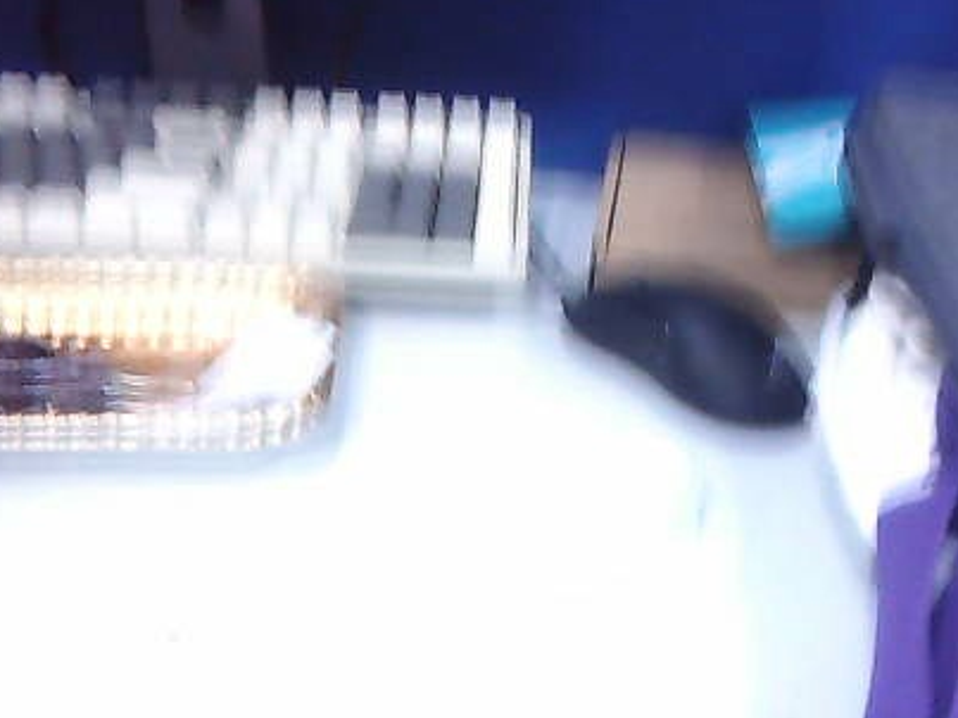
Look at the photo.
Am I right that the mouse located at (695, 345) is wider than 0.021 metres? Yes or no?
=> yes
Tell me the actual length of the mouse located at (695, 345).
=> It's 4.0 inches long.
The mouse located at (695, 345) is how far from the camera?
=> Depth: 17.3 inches.
